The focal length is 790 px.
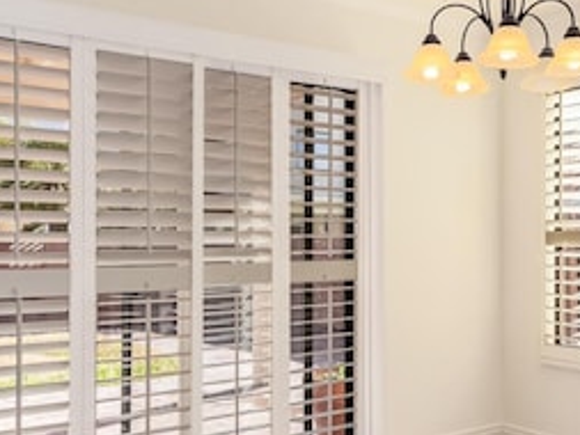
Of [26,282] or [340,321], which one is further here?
[340,321]

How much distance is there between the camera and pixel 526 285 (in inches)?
177

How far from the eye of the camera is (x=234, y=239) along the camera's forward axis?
12.1 ft

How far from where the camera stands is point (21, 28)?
3248 millimetres

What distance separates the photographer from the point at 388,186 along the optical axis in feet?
13.9

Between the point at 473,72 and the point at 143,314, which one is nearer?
the point at 473,72

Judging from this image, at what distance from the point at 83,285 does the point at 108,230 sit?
0.24 meters

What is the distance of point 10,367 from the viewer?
10.4ft

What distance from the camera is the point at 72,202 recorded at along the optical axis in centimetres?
331

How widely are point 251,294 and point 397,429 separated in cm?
124

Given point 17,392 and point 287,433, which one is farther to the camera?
point 287,433

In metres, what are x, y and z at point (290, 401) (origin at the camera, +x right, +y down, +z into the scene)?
(0.01, 0.89, 3.84)

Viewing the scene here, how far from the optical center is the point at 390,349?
425 centimetres

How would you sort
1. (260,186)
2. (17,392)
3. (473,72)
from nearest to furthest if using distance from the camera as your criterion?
1. (473,72)
2. (17,392)
3. (260,186)

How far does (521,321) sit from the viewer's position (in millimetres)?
4551

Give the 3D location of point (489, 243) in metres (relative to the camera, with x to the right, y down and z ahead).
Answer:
(1.20, 0.16, 4.65)

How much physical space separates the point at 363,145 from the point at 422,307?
997 millimetres

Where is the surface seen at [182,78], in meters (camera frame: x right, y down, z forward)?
(-0.45, -0.60, 3.58)

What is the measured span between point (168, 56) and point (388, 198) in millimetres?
1383

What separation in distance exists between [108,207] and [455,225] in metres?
2.01

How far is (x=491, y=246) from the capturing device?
183 inches

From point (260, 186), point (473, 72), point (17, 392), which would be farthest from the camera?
point (260, 186)

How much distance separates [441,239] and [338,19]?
134cm
